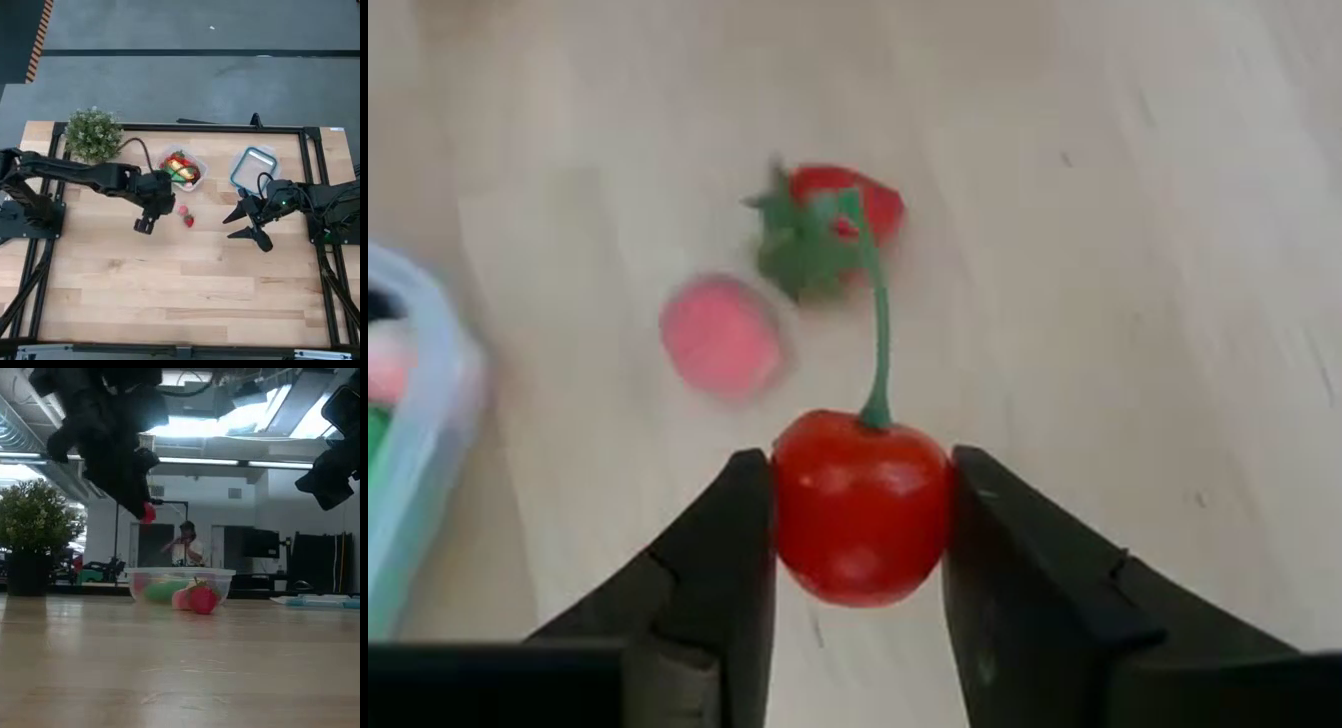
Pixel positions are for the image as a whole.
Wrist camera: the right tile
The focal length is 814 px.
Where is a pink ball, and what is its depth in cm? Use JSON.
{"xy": [725, 339], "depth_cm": 20.4}
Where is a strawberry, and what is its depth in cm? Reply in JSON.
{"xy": [826, 213], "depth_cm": 19.9}
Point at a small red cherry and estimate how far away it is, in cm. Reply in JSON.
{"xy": [859, 508], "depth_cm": 9.3}
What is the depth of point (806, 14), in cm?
23.7
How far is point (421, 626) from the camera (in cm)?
23.0
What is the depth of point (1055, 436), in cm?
20.8
